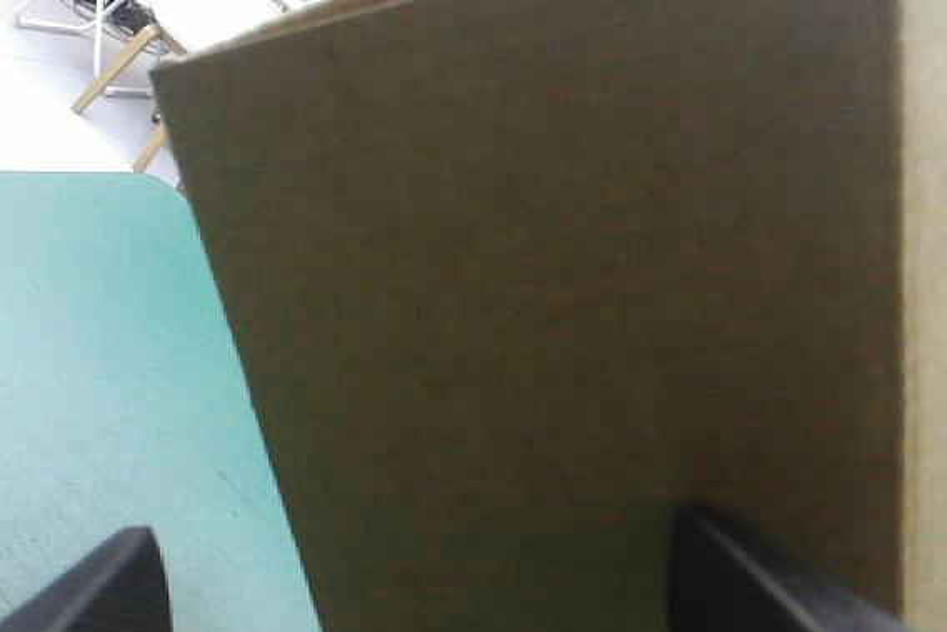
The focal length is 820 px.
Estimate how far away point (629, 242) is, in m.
0.107
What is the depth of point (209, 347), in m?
0.769
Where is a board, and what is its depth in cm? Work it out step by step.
Pixel: (547, 369)
Opposite edges: (253, 403), (900, 397)
Apparent size = sqrt((900 - 253)^2 + (403 - 397)^2) = 647 px
True size: about 9.1 cm
Depth = focal length * true size / apparent size = 820 * 9.1 / 647 = 11.5 cm
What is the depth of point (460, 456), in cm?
12.7
